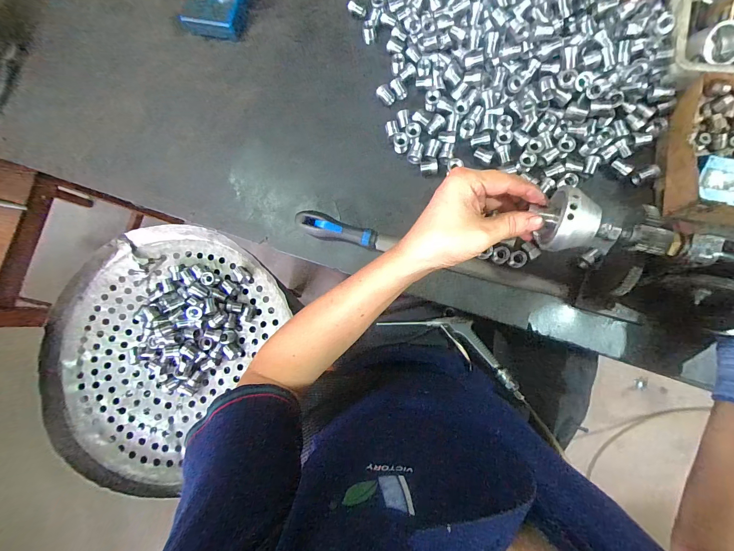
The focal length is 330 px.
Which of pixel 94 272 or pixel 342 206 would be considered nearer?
pixel 342 206

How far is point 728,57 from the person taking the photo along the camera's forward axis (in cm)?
39.3

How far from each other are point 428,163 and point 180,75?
428mm

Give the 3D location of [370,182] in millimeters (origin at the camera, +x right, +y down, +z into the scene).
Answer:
(4, -132, 469)

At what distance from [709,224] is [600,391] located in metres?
0.705

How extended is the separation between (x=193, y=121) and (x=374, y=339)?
44.9cm

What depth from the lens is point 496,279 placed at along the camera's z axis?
1.415ft

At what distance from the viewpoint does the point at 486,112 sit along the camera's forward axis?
449 mm

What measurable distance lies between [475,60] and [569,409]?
53.2cm

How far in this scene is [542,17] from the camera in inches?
16.19

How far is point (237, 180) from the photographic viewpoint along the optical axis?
49.8 cm

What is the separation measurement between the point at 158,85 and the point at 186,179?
0.569 ft

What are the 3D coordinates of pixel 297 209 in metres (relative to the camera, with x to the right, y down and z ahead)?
(-0.099, -0.095, 0.478)

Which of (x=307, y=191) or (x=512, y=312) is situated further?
(x=307, y=191)

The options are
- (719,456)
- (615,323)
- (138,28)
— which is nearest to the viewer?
(719,456)

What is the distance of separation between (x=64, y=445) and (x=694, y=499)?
0.775 meters

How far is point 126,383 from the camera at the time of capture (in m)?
0.515

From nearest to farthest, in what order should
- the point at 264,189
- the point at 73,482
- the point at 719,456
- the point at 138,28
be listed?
the point at 719,456, the point at 264,189, the point at 138,28, the point at 73,482

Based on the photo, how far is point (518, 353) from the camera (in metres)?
0.542

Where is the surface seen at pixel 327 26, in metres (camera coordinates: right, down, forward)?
(-0.061, -0.384, 0.513)

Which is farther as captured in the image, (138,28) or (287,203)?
(138,28)

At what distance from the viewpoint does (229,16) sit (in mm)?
521

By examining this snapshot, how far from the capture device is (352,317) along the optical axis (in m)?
0.313
